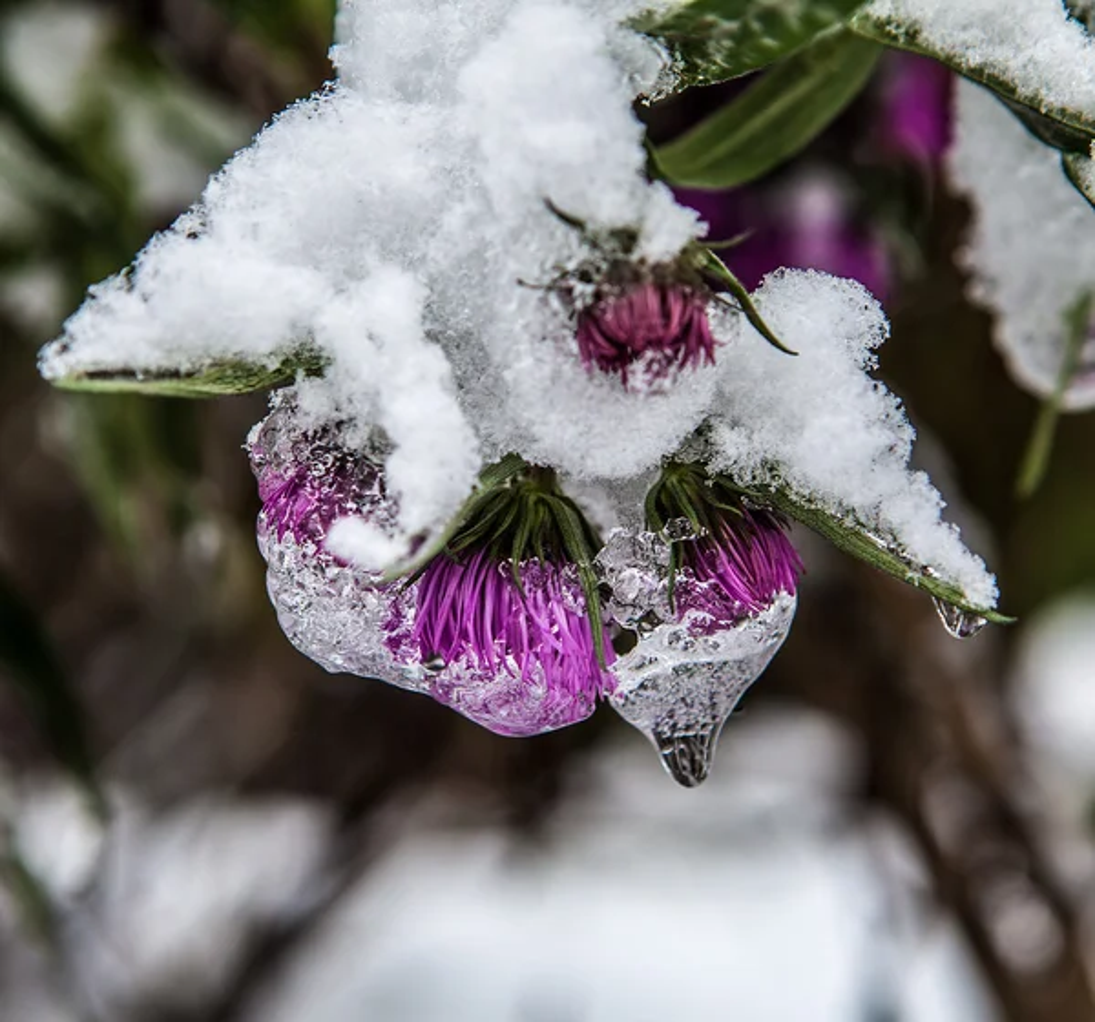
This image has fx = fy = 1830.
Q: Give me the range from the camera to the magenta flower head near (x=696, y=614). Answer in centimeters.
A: about 18.7 cm
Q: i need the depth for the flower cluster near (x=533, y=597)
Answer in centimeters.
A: about 18.7 cm
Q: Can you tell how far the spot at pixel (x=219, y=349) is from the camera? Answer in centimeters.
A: about 17.1 cm
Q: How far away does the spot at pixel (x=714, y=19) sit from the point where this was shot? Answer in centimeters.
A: about 17.6 cm
